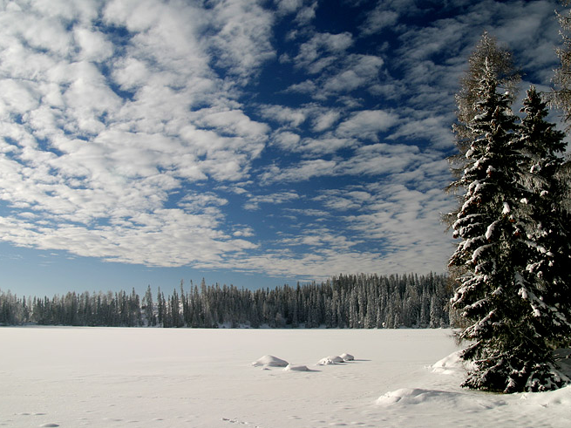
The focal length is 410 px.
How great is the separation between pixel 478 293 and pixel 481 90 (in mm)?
6948

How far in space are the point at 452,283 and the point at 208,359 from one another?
15.2 metres

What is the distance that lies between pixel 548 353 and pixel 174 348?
1166 inches

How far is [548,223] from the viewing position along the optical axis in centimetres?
1444

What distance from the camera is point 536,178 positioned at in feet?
44.9

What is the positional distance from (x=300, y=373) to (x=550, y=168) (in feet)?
44.1

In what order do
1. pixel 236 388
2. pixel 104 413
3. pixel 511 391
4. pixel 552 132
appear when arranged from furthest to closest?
pixel 552 132 → pixel 236 388 → pixel 511 391 → pixel 104 413

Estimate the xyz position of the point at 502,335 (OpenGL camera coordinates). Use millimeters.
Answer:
(6655, -3711, -12533)

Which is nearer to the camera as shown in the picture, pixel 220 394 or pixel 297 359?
pixel 220 394

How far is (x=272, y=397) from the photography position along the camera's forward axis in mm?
12300

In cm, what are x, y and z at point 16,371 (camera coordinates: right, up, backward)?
(-1201, -704, -1847)

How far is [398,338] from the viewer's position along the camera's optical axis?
4857 cm

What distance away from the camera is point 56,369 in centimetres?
1979

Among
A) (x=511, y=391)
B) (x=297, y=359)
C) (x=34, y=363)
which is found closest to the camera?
(x=511, y=391)

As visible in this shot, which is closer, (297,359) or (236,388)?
(236,388)

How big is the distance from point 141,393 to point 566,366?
532 inches

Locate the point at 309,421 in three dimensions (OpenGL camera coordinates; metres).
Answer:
(0.54, -4.60, -9.11)

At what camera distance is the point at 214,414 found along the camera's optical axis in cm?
984

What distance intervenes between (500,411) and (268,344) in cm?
3132

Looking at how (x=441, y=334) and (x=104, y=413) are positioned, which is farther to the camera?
(x=441, y=334)

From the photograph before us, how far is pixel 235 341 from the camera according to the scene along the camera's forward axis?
1757 inches

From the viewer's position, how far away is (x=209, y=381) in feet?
52.3

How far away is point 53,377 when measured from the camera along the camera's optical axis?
55.8 ft
